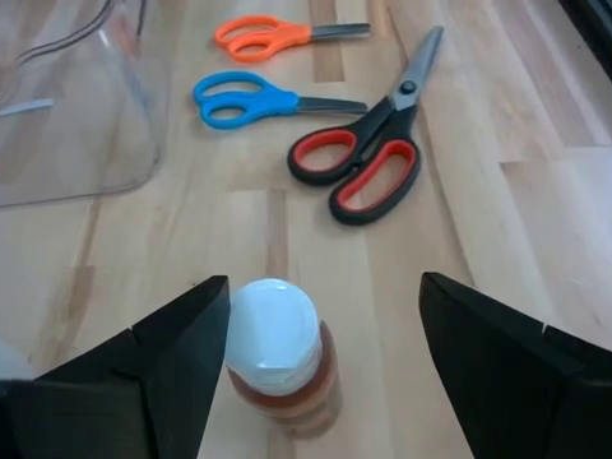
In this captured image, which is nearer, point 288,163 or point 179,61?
point 288,163

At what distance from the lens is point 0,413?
3.3cm

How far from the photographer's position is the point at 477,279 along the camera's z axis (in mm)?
218

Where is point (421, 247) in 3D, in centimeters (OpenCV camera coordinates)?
(6.3, 1.0, 22.9)

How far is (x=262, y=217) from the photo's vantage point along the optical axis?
0.245m

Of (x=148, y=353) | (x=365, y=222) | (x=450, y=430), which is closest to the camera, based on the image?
(x=148, y=353)

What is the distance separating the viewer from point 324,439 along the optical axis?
0.594ft

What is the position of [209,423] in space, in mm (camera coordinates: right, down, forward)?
(-44, 88, 186)

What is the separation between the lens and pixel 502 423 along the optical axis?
75 millimetres

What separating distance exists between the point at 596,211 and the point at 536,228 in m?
0.038

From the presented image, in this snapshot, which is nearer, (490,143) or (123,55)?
(123,55)

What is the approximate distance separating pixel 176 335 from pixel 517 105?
0.291 metres

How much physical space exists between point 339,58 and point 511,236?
18.5 centimetres

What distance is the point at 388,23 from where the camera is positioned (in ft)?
1.125

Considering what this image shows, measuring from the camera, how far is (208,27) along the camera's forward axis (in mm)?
352

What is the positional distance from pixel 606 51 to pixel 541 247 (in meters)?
0.182

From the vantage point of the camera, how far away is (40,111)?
19.5 cm

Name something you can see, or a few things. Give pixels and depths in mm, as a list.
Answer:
- brownish bottle (278, 351): 107 mm
